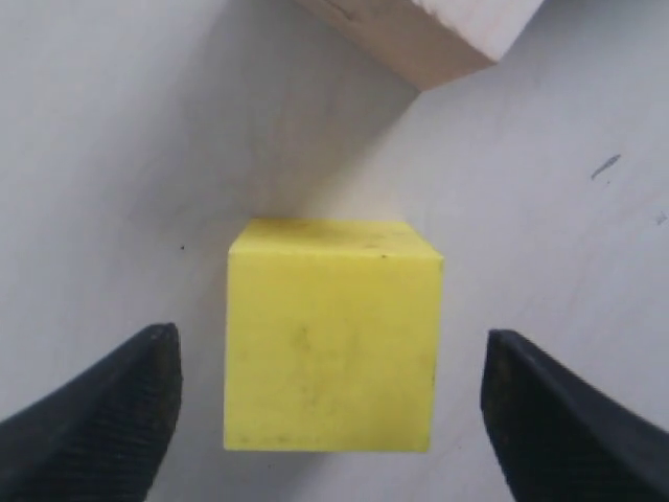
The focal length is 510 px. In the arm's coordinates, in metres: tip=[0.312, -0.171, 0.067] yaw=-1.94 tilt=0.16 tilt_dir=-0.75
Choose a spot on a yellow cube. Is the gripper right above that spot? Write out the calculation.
Yellow cube: pixel (332, 300)
Spot straight below the gripper: (334, 331)
Gap right in the image ≈ -0.001 m
Gap up in the image ≈ 0.009 m
Image right, in the arm's axes = (cos(yaw), sin(yaw)) = (cos(-1.94), sin(-1.94)) = (-0.361, -0.933)
Image up, in the arm's axes = (-sin(yaw), cos(yaw)) = (0.933, -0.361)
Move = gap right × image right + gap up × image up = -0.001 × (-0.361, -0.933) + 0.009 × (0.933, -0.361) = (0.009, -0.002) m
Goal = tip + move = (0.312, -0.171) + (0.009, -0.002) = (0.321, -0.173) m
Distance to move = √(0.009² + (-0.002)²) = 0.009 m
Lined up (within 0.02 m)? 0.009 < 0.02, so yes
